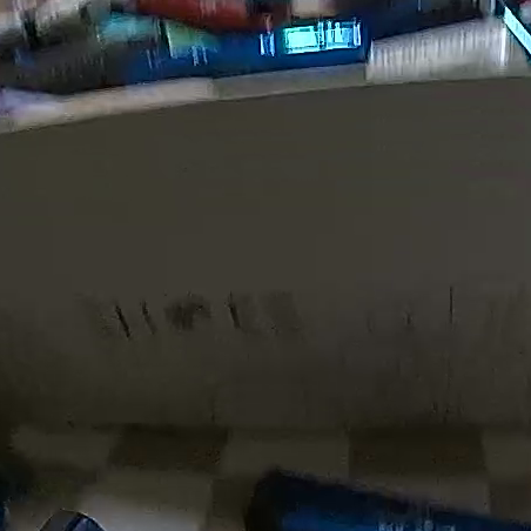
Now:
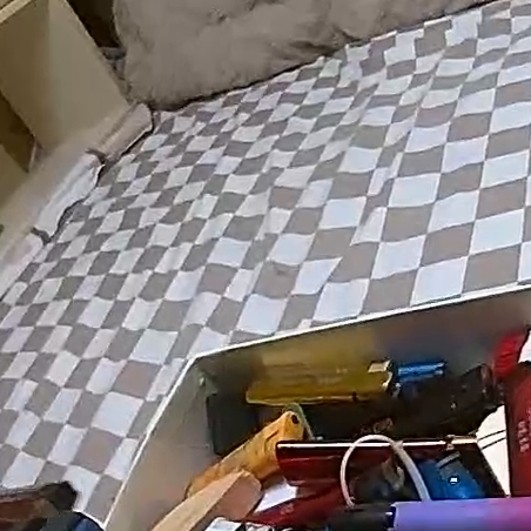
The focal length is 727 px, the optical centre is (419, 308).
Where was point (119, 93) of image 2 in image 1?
out of view
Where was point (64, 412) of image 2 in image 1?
out of view
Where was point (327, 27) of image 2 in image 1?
out of view
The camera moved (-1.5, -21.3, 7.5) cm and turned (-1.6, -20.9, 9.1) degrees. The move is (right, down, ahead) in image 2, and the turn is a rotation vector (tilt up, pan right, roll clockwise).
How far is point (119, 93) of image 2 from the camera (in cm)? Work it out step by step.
Same point in image 1: out of view, so can't triangulate
Depth ≈ 105.6 cm
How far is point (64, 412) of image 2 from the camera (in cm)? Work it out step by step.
Same point in image 1: out of view, so can't triangulate
Depth ≈ 56.6 cm
